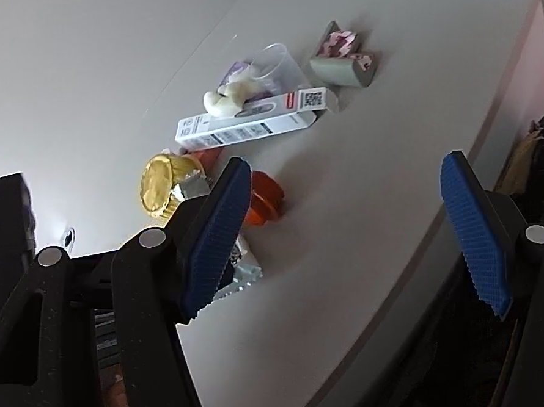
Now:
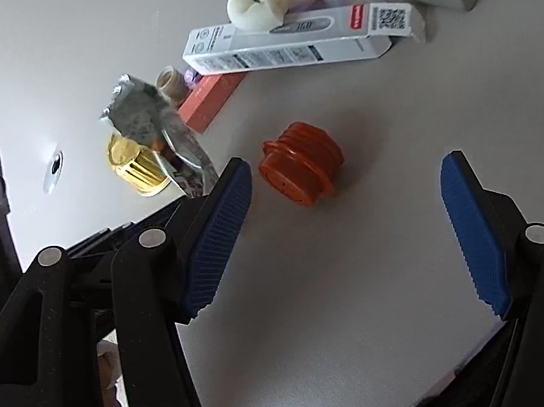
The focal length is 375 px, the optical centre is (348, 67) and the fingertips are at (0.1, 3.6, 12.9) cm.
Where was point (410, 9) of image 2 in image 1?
[325, 91]
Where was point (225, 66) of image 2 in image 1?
[206, 143]
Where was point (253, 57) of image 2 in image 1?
[225, 135]
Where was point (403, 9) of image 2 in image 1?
[320, 91]
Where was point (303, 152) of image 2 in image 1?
[258, 189]
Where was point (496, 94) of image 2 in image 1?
[383, 140]
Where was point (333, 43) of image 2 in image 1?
[276, 119]
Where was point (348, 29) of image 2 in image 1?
[285, 109]
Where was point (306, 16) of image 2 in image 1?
[257, 103]
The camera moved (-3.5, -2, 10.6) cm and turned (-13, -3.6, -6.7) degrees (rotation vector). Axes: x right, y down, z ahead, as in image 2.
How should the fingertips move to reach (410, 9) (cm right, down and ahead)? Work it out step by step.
In image 1: (325, 91)
Lens distortion: small
Without the rotation = (325, 91) rotated by (13, 3.6, 6.7) degrees = (351, 4)
Parallax in x = 351 - 410 = -59 px
Pixels from centre = 351 - 348 = 3 px
Depth = (focal length · move right - pixels from centre · move ahead) / parallax = (375 · (-3.5) - 3 · 10.6) / (-59) = (-1312.5 - 31.8) / (-59) = -1344.3 / (-59) = 22.8 cm
Right of the camera = (x - centre x) · depth / focal length = (410 - 348) · 22.8 / 375 = 3.8 cm
Down from the camera = (y - centre y) · depth / focal length = (9 - 67) · 22.8 / 375 = -3.5 cm
From the fingertips = (right, down, depth) - fingertips = (3.8, -3.5, 22.8) - (0.1, 3.6, 12.9) = (3.7, -7.1, 9.9) cm
Would the fingertips close on that exact spot? no
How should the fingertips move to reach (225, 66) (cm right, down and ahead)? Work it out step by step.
In image 1: (206, 143)
Lens distortion: too large to triangulate
Estimated depth ≈ 26.1 cm
Right of the camera ≈ -8.9 cm
Down from the camera ≈ -0.1 cm
From the fingertips = (right, down, depth) - fingertips = (-8.9, -0.1, 26.1) - (0.1, 3.6, 12.9) = (-9.0, -3.7, 13.2) cm
Would the fingertips close on that exact spot? no
